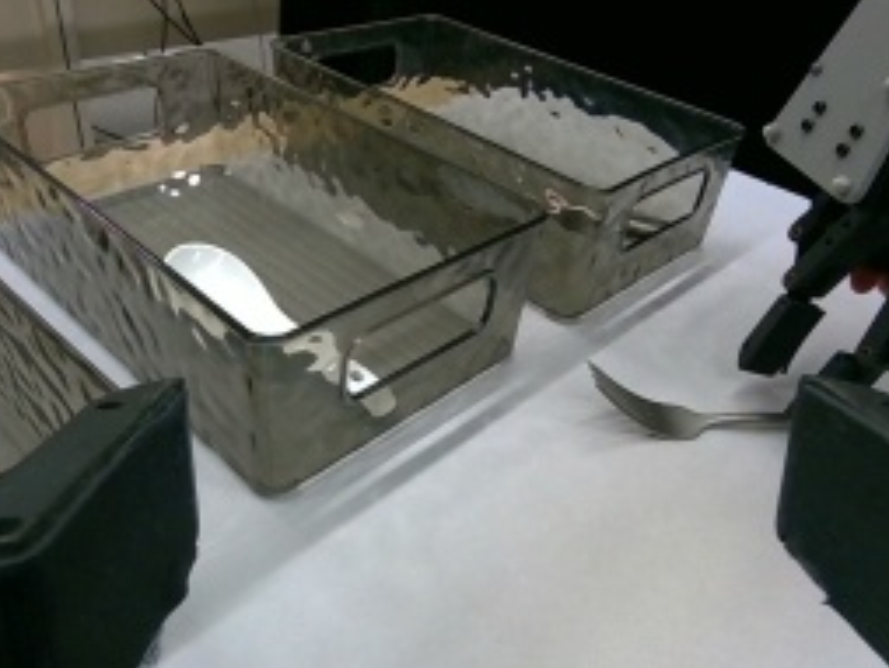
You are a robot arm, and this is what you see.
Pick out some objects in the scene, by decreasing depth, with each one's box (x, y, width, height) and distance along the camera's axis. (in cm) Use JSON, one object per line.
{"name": "clear gray plastic bin", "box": [273, 14, 469, 304], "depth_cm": 36.4}
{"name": "white spoon", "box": [164, 241, 232, 175], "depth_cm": 36.0}
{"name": "metal fork", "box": [588, 364, 203, 77], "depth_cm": 33.7}

